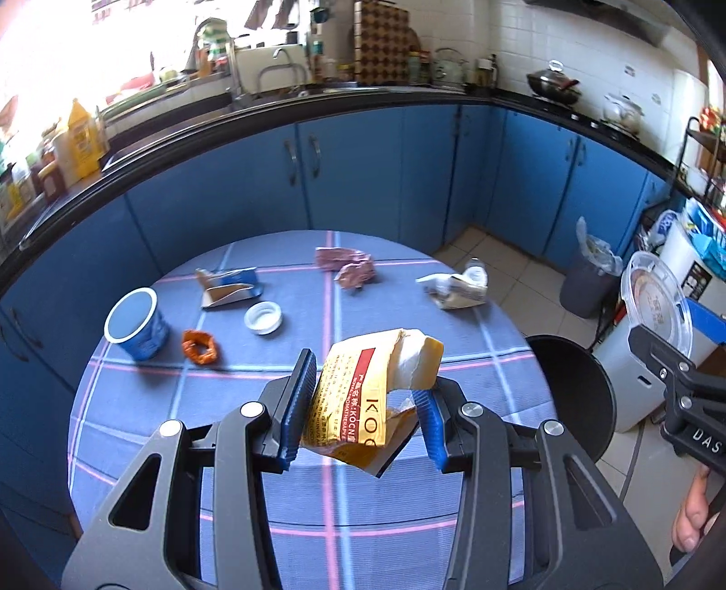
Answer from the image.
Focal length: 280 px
- In 'from the camera, the orange wrapper @ [198, 346] is on the ___ of the crumpled white wrapper @ [454, 288]', which option is correct, left or right?
= left
- With 12 o'clock as straight ahead, which is closer to the direction of the orange wrapper @ [198, 346] for a viewer at the camera looking where it looks: 9 o'clock or 3 o'clock?
= 9 o'clock
